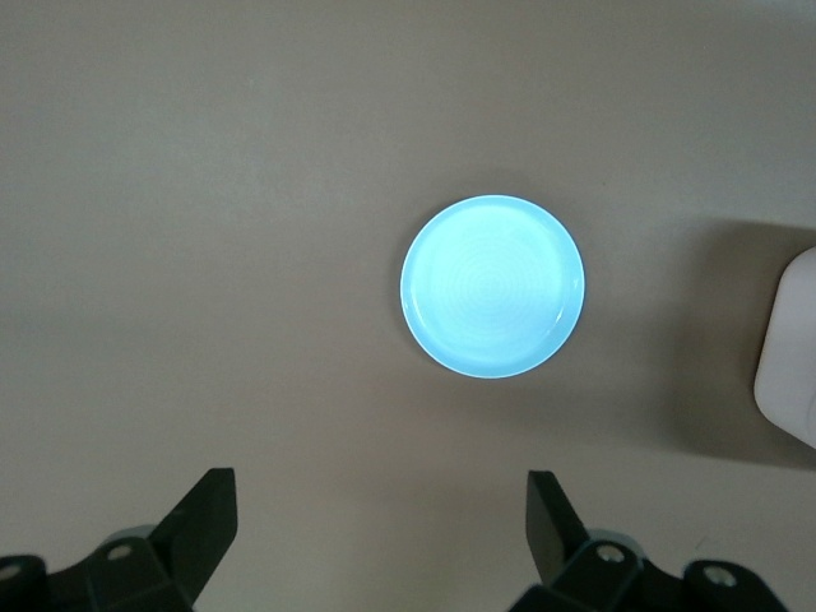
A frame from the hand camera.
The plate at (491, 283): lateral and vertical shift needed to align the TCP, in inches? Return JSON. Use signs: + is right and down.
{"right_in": 3.6, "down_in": -2.4}

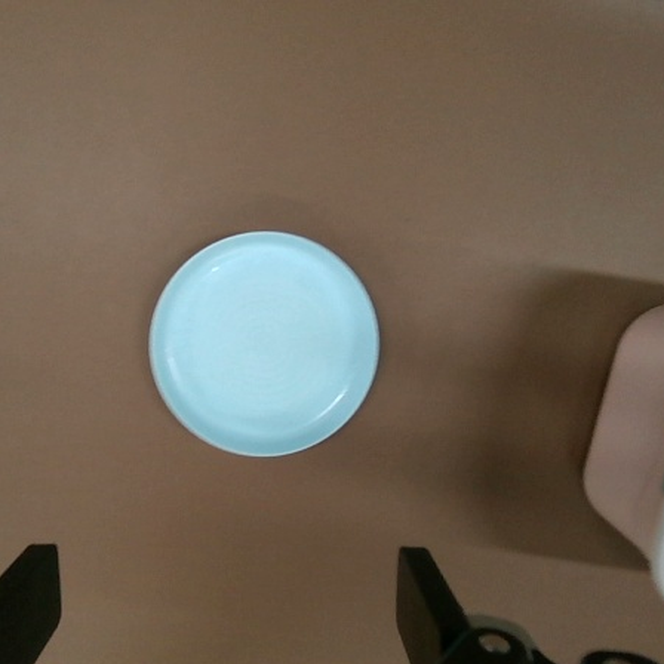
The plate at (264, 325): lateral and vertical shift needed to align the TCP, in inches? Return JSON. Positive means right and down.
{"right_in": 0.4, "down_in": -2.6}

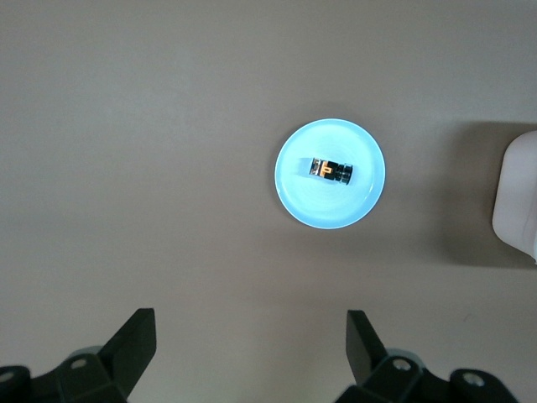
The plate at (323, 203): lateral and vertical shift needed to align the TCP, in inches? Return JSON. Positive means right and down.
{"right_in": 4.0, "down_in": -1.1}

